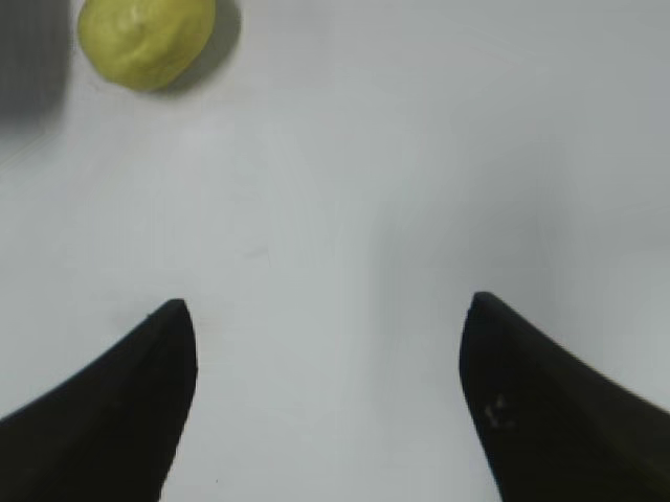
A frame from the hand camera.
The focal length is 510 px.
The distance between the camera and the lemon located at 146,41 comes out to 26.9 centimetres.
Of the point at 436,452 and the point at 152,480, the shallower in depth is the point at 152,480.
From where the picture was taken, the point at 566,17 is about 32.6 centimetres away.
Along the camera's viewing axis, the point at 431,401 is 35.2 centimetres out.
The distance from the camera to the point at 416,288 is 34.4 centimetres.
